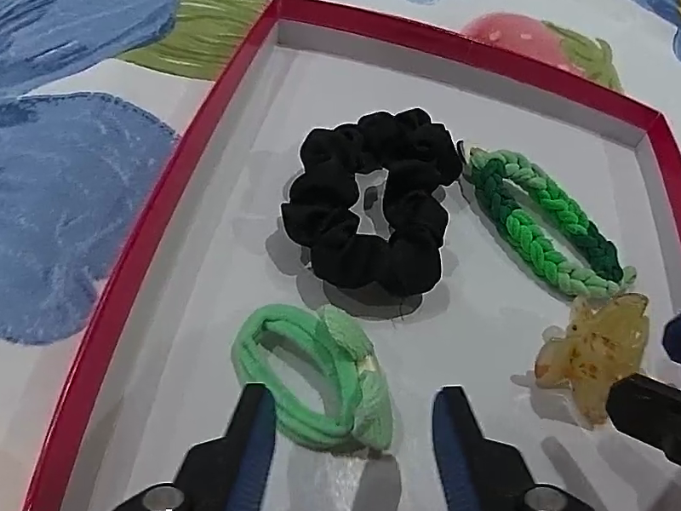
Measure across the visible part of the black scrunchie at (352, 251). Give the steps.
Real size ≈ 5.6 cm
Edge pixels: (289, 188), (448, 219)
Size in pixels = √((448 - 289)² + (219 - 188)²) = 162 px
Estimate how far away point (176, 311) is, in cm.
15.4
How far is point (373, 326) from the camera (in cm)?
17.0
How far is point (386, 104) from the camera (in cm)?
22.9
